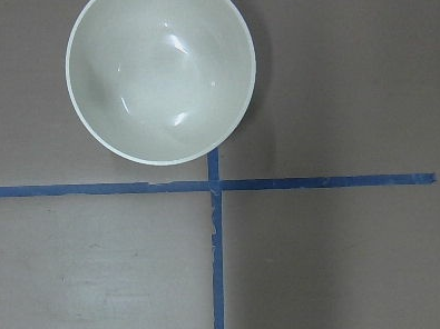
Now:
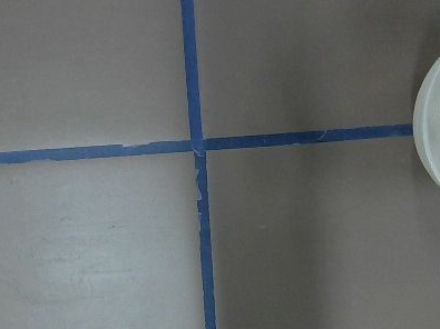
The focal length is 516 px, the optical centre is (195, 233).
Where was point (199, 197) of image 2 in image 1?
[214, 231]
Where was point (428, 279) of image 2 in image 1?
[420, 315]
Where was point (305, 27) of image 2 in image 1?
[313, 87]
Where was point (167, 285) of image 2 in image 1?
[182, 309]
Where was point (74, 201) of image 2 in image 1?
[102, 231]
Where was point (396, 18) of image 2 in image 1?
[392, 82]
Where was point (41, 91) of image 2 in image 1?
[80, 134]
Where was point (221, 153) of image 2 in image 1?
[234, 193]
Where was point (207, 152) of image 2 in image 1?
[223, 192]
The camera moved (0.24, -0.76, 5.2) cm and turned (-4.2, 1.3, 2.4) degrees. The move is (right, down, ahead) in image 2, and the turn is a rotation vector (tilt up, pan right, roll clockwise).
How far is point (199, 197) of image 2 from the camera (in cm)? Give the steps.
Same point in image 1: (214, 231)
Lens distortion: small
With the camera's turn undone = (214, 231) rotated by (4.2, -1.3, -2.4) degrees = (201, 193)
Disparity in y = 193 - 197 = -4 px, too small to triangulate
Depth by eye ≈ 44.2 cm
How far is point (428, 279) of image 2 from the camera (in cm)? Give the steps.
Same point in image 1: (420, 315)
Lens distortion: small
With the camera's turn undone = (420, 315) rotated by (4.2, -1.3, -2.4) degrees = (407, 267)
Disparity in x = 407 - 428 = -21 px
Pixels from centre = 407 - 195 = 212 px
Depth = (focal length · move right - pixels from centre · move ahead) / disparity = (516 · 0.24 - 212 · 5.2) / (-21) = (123.84 - 1102.4) / (-21) = -978.56 / (-21) = 46.6 cm
